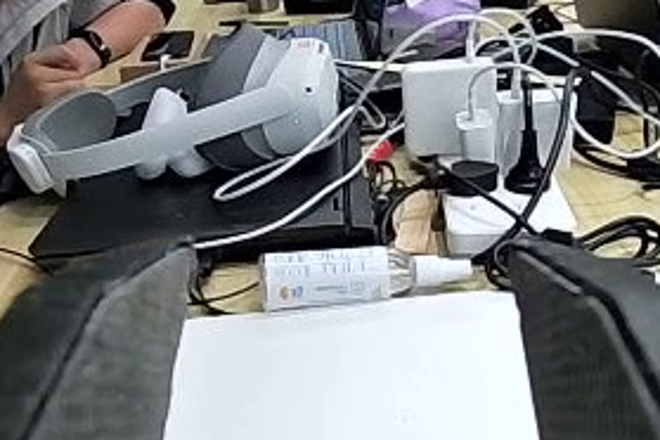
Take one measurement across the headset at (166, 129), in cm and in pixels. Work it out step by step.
Real size ≈ 27.9 cm
Edges: (27, 184), (334, 64)
Size in the image = √((334 - 27)² + (184 - 64)²) = 330 px
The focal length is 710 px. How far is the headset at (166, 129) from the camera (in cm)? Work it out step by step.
Depth = focal length × real size / size in the image = 710 × 27.9 / 330 = 60.0 cm
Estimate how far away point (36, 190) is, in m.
0.620
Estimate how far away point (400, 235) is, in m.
0.553
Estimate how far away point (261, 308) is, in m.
0.482
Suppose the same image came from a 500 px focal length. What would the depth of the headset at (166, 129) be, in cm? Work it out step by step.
Depth = focal length × real size / size in the image = 500 × 27.9 / 330 = 42.3 cm
